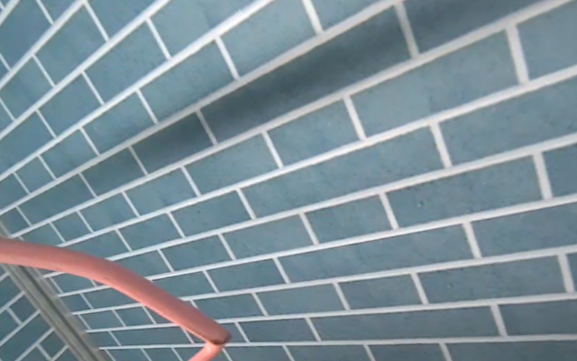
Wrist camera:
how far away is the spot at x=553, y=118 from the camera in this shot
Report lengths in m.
0.354 meters
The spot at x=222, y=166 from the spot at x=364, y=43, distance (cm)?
19.1 centimeters
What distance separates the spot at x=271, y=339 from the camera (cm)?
61.8 centimeters
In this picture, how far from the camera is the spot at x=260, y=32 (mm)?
432 millimeters
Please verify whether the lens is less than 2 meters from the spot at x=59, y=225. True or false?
true
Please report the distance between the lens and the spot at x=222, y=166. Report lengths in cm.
51.8 centimeters
